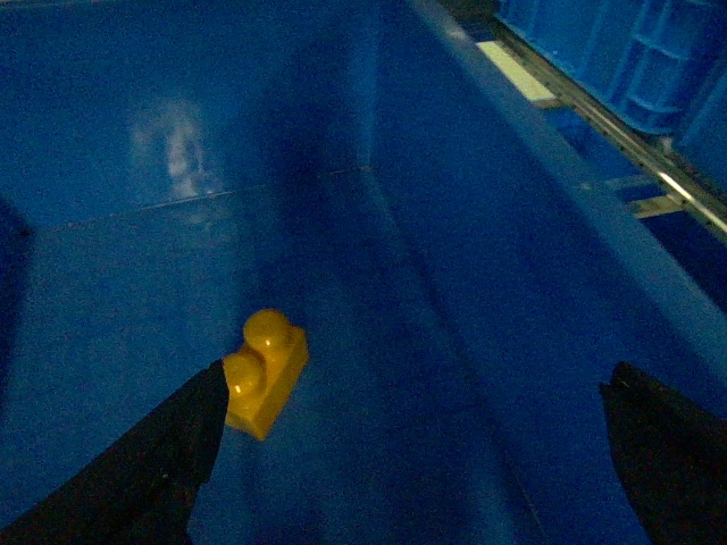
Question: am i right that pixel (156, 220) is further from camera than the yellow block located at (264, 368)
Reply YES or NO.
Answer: YES

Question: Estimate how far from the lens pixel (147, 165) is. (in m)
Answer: 0.367 metres, roughly.

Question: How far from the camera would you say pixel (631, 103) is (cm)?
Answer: Around 51.6 centimetres.

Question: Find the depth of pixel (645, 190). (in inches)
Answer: Looks like 22.3 inches.

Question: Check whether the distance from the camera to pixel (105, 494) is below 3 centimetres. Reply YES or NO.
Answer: NO

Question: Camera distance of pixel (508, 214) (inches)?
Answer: 8.6 inches or so.

